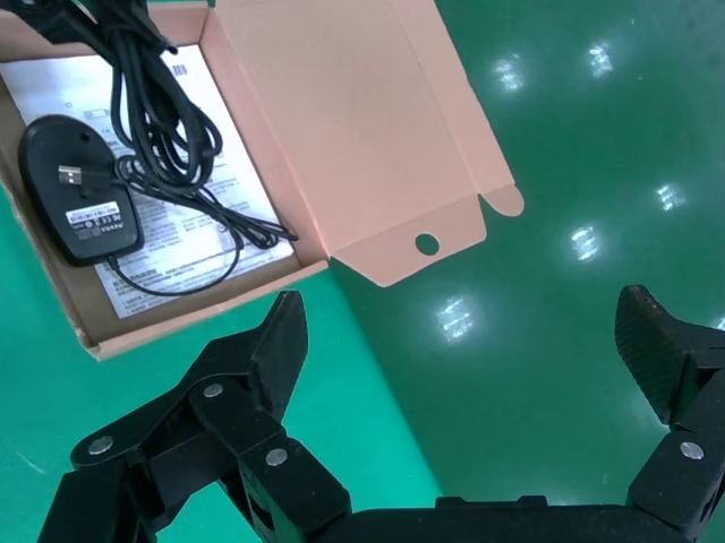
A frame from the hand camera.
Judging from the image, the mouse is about 11.2cm long.
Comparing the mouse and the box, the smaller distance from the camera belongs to the mouse.
